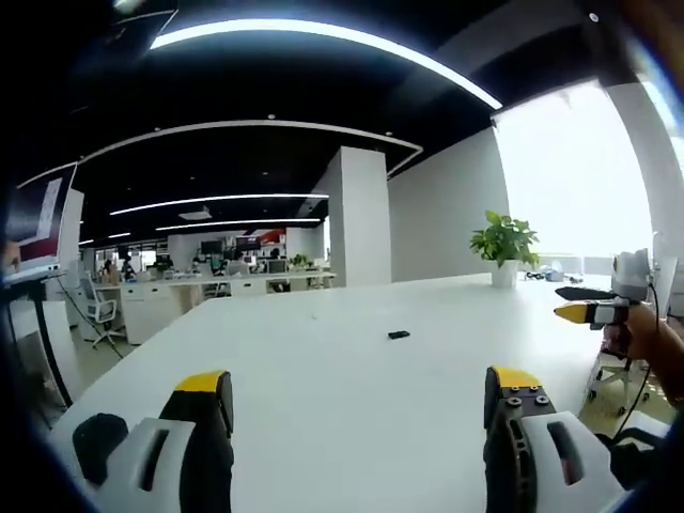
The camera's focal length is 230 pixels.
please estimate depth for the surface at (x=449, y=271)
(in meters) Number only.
2.827
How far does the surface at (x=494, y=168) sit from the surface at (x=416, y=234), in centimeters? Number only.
166.5
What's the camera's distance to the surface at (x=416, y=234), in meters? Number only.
3.442
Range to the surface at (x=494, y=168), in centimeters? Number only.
201.1
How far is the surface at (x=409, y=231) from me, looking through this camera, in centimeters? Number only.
358.5
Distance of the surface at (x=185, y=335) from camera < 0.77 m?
yes
